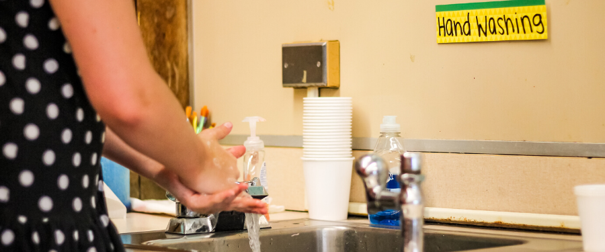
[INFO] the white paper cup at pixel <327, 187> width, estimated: 0.07 meters
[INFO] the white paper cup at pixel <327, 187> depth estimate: 1.46 meters
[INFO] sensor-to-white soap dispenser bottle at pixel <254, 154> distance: 1.52 meters
